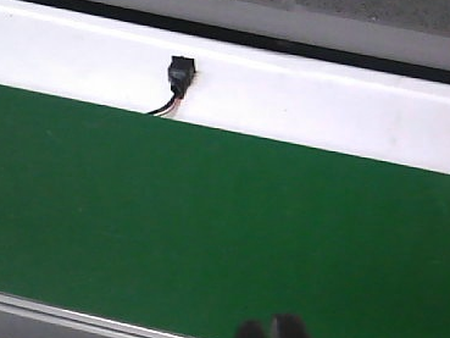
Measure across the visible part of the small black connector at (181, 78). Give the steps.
Actual span ≈ 3.5 cm
Endpoints: (181, 57), (181, 98)
Apparent span = 98 - 57 = 41 px
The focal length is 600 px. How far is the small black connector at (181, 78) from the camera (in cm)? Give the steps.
Distance = focal length × actual span / apparent span = 600 × 3.5 / 41 = 51.2 cm
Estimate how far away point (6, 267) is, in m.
0.322
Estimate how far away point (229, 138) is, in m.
0.381
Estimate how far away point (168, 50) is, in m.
0.533
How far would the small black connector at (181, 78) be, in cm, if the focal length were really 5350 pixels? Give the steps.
Distance = focal length × actual span / apparent span = 5350 × 3.5 / 41 = 456.7 cm
